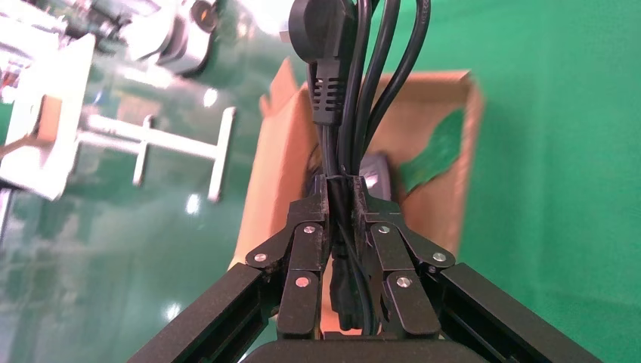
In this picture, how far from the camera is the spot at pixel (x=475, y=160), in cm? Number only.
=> 29.4
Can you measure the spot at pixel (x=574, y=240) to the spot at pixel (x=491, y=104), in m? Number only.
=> 0.129
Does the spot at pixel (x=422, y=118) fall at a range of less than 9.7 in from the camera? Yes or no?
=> No
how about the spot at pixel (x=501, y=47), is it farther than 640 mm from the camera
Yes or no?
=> No
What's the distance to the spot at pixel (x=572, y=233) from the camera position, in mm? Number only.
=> 247
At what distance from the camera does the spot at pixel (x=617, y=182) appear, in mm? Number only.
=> 235
